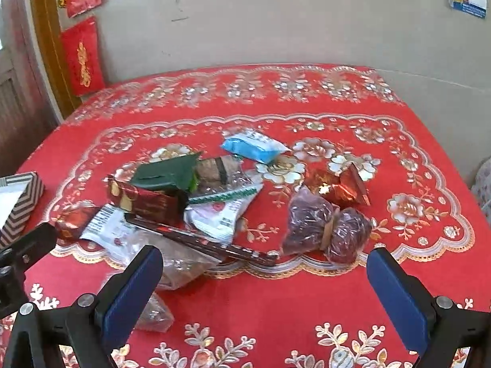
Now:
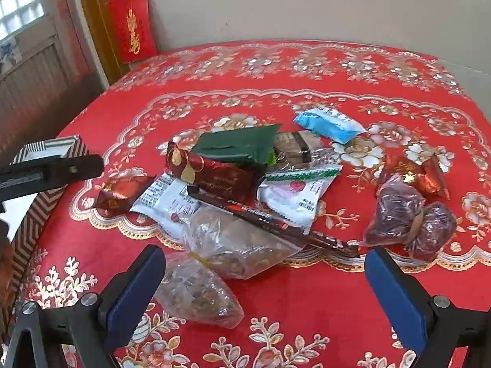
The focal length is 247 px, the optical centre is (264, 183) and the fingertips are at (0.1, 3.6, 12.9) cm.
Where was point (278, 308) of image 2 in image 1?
[207, 314]
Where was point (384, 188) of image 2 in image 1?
[293, 201]
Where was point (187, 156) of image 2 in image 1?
[123, 187]
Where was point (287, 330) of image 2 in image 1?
[217, 333]
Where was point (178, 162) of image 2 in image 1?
[116, 193]
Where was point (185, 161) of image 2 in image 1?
[122, 192]
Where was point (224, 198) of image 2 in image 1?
[155, 222]
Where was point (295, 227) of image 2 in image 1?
[215, 242]
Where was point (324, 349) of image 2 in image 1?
[252, 349]
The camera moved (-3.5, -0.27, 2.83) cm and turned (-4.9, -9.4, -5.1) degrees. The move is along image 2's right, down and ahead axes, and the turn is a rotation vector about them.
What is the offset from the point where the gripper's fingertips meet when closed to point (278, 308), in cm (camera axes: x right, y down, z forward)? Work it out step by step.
In image 1: (207, 314)
Lens distortion: too large to triangulate
Depth by eye ≈ 16.3 cm
Right of the camera ≈ 1.0 cm
Down from the camera ≈ 9.1 cm
Offset = (right, down, depth) − fingertips = (1.0, 9.1, 16.3) − (0.1, 3.6, 12.9) = (0.9, 5.5, 3.4) cm
Would the fingertips close on that exact spot? no
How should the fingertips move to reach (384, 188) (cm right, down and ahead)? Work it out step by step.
In image 1: (293, 201)
Lens distortion: too large to triangulate
Depth by eye ≈ 17.4 cm
Right of the camera ≈ 9.3 cm
Down from the camera ≈ 0.4 cm
Offset = (right, down, depth) − fingertips = (9.3, 0.4, 17.4) − (0.1, 3.6, 12.9) = (9.2, -3.2, 4.5) cm
Would the fingertips close on that exact spot? no
